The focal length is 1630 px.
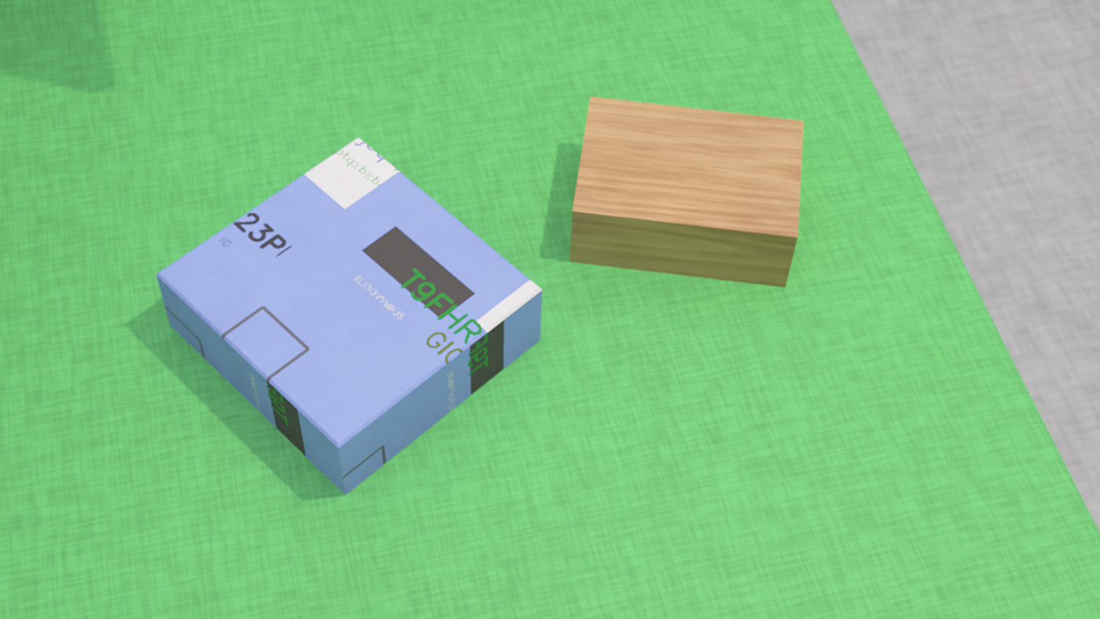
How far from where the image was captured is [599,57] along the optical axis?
601 mm

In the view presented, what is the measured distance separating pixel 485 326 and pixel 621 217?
0.204ft

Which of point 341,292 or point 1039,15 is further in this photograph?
point 1039,15

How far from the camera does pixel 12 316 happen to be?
1.724 ft

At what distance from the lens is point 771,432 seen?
0.508m

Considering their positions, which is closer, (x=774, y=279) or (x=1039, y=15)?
(x=774, y=279)

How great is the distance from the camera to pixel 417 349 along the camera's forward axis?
487 mm

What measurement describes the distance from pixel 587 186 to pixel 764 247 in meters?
0.060

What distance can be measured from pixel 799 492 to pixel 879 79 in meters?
1.210

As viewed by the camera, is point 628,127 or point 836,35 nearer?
point 628,127

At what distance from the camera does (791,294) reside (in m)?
0.539

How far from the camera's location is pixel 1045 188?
156.4 centimetres

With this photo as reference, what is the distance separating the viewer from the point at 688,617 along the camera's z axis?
0.470m

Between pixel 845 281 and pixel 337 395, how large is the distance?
6.96 inches

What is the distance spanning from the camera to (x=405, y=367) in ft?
1.587

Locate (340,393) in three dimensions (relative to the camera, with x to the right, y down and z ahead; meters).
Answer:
(-0.061, 0.025, 0.478)

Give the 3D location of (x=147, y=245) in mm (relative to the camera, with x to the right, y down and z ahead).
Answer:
(-134, -21, 544)
